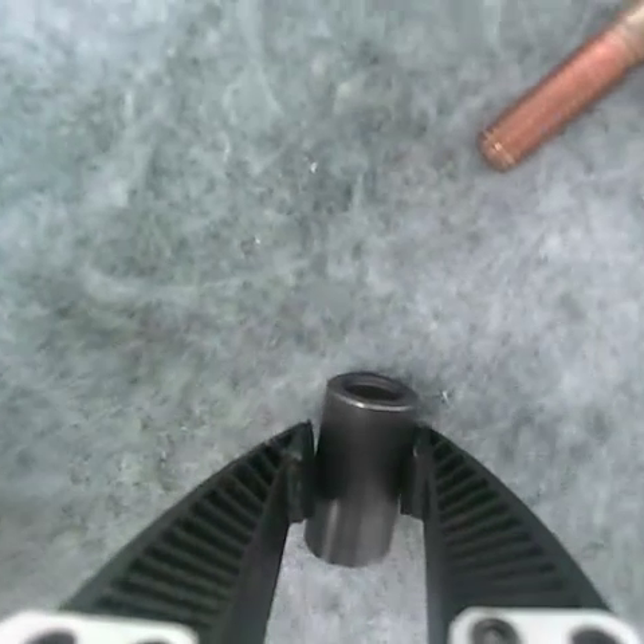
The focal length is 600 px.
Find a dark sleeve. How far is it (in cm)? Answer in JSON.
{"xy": [362, 436], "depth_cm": 11.0}
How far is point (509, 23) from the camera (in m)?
0.109
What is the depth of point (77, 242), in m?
0.122
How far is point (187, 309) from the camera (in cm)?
12.4
